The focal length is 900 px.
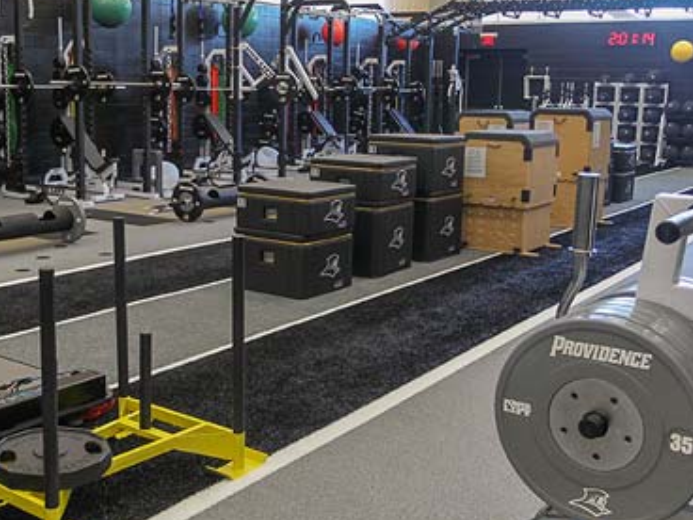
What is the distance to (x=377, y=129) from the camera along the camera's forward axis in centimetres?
1329

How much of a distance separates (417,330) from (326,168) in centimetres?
160

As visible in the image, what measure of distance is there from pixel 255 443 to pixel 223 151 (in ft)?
25.1

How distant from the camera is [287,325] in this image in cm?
471

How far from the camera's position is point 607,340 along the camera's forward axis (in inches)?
66.4

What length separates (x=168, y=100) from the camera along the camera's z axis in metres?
9.57

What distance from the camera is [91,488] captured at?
2.79 m

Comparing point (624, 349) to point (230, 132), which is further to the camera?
point (230, 132)

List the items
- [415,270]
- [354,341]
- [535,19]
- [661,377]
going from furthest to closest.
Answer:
[535,19] → [415,270] → [354,341] → [661,377]

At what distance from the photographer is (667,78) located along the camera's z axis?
1470 cm

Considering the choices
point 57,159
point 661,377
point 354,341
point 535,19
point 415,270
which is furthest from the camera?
point 535,19

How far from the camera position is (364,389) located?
381 cm

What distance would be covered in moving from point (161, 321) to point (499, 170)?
10.0 ft

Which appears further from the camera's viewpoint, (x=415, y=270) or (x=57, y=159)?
(x=57, y=159)

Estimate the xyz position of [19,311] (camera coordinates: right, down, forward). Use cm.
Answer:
(-176, 28, 476)

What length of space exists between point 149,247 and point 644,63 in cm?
1080

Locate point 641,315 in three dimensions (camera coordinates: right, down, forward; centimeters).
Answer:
(54, 10, 172)

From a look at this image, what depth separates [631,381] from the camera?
166 cm

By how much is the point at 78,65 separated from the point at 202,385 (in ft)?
17.4

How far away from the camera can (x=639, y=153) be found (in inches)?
566

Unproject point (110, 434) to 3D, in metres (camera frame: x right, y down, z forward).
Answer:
(-0.80, 0.59, 3.01)

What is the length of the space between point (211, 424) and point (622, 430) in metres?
1.67

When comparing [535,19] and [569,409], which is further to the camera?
[535,19]
